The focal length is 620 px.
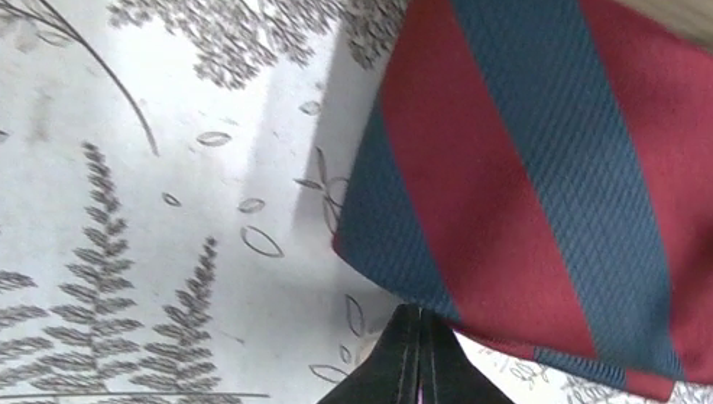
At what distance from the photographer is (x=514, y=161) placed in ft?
0.358

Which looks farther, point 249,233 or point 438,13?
point 249,233

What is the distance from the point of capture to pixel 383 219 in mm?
116

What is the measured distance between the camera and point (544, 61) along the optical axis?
108 millimetres

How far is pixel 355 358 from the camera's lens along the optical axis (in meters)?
0.147

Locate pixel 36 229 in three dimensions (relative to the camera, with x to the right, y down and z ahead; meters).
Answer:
(-0.057, 0.005, 0.119)

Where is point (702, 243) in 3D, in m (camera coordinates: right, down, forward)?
(0.066, 0.008, 0.112)

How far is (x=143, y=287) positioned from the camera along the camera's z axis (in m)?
0.127

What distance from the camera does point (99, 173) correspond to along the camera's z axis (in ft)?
0.401

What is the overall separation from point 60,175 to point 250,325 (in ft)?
0.153

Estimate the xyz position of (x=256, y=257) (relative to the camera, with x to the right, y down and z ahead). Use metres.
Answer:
(-0.021, 0.012, 0.135)

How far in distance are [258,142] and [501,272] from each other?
0.057m

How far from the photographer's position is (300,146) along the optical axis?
13.7cm

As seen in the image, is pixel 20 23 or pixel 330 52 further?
pixel 330 52

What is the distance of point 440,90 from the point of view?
0.369 ft

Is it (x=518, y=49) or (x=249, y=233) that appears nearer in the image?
(x=518, y=49)

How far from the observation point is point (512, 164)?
10.9 cm

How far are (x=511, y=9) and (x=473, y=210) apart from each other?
0.036 m

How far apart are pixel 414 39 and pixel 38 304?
0.084 m

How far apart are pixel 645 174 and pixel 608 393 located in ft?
0.338

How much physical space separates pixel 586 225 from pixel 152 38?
8.8 centimetres
